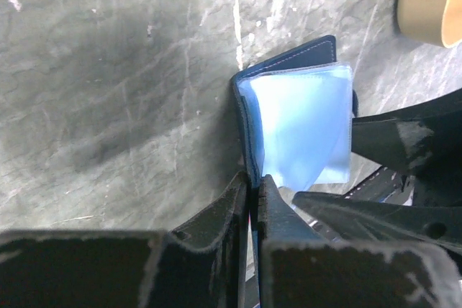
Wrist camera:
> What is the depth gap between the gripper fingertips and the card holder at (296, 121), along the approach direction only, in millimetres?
55
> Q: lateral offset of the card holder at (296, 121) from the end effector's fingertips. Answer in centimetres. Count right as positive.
+2.3
